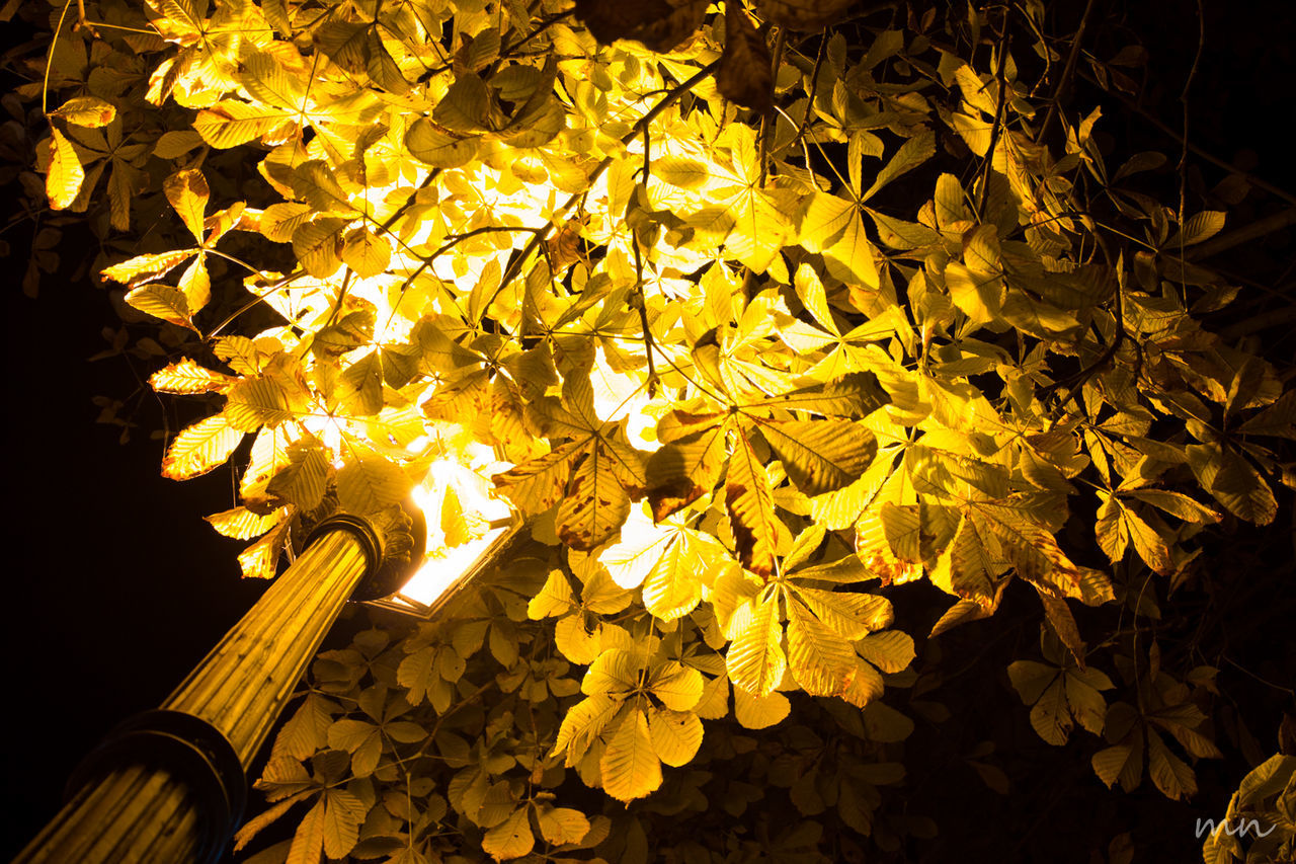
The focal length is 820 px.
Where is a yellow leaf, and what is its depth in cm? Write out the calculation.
Pixel: (753, 509)
Opposite edges: (739, 435), (764, 575)
Span in the image = sqrt((764 - 739)^2 + (575 - 435)^2) = 142 px
Physical span ≈ 14.8 cm
Depth = focal length * physical span / span in the image = 820 * 14.8 / 142 = 85.5 cm
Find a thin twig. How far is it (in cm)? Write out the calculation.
Pixel: (593, 178)
Opposite edges: (482, 308), (713, 61)
Span in the image = sqrt((713 - 482)^2 + (308 - 61)^2) = 338 px
Physical span ≈ 42.7 cm
Depth = focal length * physical span / span in the image = 820 * 42.7 / 338 = 103.6 cm
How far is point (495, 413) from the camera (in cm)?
96.6
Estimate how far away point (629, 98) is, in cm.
120.4
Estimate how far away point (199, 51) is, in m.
1.140
